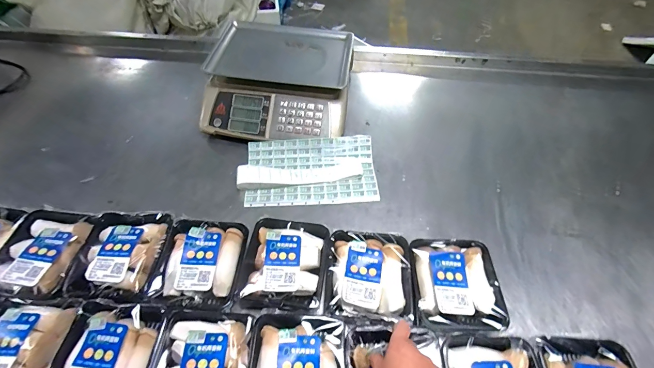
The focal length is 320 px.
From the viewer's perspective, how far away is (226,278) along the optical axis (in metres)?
0.524

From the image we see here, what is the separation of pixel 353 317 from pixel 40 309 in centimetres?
47.0

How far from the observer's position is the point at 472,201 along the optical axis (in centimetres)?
67.1

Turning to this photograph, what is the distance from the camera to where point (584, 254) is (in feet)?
1.995

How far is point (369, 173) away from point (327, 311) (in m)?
0.320

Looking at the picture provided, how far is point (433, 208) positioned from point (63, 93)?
1179 mm

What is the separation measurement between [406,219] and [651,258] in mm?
456

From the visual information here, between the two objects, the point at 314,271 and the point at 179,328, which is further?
the point at 314,271

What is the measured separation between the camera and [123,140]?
757 mm

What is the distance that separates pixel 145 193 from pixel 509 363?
715 mm

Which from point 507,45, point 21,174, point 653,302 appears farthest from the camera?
point 507,45

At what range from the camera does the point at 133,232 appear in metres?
0.561

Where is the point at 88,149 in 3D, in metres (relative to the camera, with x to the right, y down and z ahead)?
(-0.536, -0.077, 0.716)

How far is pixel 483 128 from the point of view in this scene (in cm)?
79.4

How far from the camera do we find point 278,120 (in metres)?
0.739

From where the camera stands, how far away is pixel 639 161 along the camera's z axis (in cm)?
73.0

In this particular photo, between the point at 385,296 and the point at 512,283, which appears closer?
the point at 385,296

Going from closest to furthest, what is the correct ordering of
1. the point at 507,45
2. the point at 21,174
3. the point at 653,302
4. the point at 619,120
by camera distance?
the point at 653,302 < the point at 21,174 < the point at 619,120 < the point at 507,45

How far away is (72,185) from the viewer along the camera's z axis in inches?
26.24

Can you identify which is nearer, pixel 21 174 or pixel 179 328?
pixel 179 328

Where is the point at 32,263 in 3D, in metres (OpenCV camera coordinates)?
(-0.472, 0.128, 0.511)

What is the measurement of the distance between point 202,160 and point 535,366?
72.1 cm

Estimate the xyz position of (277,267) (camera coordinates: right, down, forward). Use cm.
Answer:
(-8.4, 14.1, 53.4)
